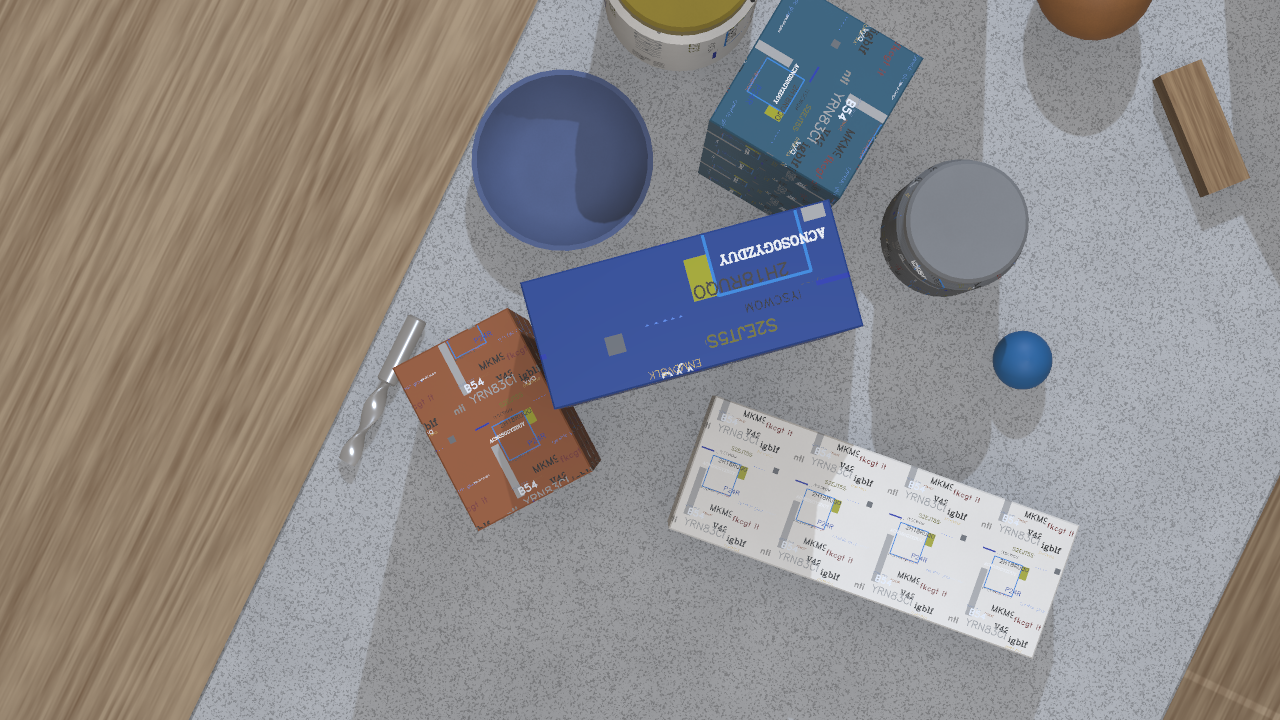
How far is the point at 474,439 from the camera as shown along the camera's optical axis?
37.06 inches

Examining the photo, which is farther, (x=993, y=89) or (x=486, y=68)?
(x=486, y=68)

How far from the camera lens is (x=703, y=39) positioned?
1.015 metres

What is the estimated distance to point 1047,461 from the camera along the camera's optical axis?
1101 mm

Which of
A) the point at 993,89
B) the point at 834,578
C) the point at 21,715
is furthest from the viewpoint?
the point at 21,715

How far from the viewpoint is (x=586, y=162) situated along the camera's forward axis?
1.101 m

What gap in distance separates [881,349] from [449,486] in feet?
0.857

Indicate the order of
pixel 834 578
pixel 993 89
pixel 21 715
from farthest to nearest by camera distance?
1. pixel 21 715
2. pixel 993 89
3. pixel 834 578

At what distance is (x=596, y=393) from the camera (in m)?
0.879

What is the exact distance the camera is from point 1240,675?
5.962 ft

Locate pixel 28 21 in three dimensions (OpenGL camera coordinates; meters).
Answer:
(-0.587, 0.325, -1.835)

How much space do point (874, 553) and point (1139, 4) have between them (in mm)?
335

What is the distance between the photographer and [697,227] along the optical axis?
1104mm

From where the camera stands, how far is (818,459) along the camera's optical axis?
103.4 cm

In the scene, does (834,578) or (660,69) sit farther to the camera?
(660,69)

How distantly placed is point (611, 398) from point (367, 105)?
0.813m

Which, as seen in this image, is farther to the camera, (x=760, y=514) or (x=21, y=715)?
(x=21, y=715)

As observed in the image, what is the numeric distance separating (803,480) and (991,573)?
113 millimetres

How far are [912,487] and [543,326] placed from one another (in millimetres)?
260

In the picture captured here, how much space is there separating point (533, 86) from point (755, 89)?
228 mm

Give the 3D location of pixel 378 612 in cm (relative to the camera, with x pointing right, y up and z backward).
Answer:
(-15.1, -14.5, -110.2)

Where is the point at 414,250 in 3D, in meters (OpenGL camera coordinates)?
(-0.216, 0.105, -1.829)

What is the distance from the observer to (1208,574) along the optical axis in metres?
1.099
